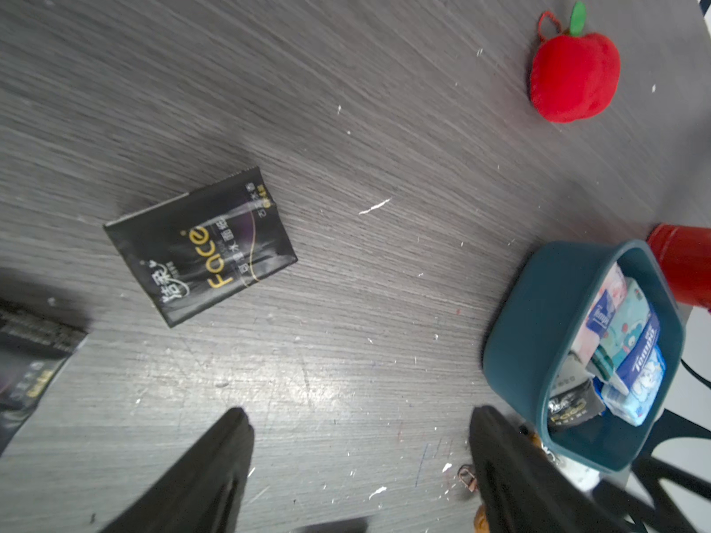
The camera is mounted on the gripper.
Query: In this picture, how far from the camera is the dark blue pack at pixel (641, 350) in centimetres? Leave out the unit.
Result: 27.6
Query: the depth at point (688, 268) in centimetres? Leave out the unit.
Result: 34.5
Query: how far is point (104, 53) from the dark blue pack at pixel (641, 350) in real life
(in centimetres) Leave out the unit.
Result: 42.3
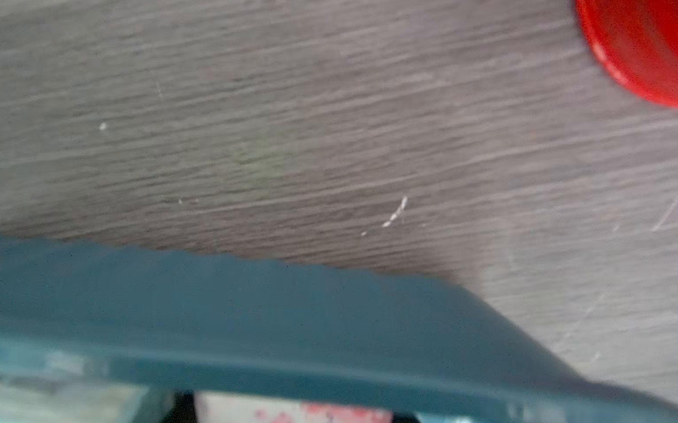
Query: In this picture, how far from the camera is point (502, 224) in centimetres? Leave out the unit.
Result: 10.7
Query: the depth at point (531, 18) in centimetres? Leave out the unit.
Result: 9.2
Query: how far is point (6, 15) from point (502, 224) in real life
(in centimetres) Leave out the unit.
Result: 16.8
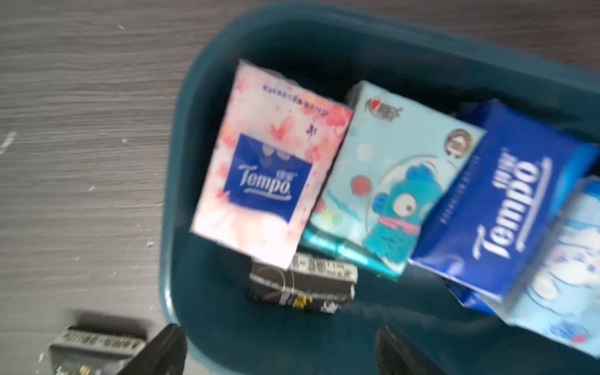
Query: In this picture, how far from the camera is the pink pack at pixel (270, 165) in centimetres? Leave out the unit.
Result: 10.2
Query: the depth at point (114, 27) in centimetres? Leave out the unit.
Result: 14.3
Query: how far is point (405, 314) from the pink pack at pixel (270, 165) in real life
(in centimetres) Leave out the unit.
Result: 15.6
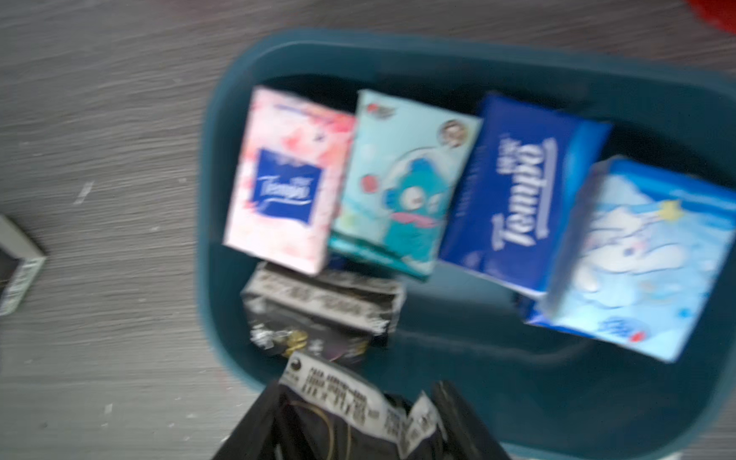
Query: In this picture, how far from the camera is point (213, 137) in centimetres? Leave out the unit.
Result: 12.7
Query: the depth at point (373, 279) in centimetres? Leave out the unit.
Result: 15.9
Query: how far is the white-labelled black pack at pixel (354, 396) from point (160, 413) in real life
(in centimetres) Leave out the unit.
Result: 26.1
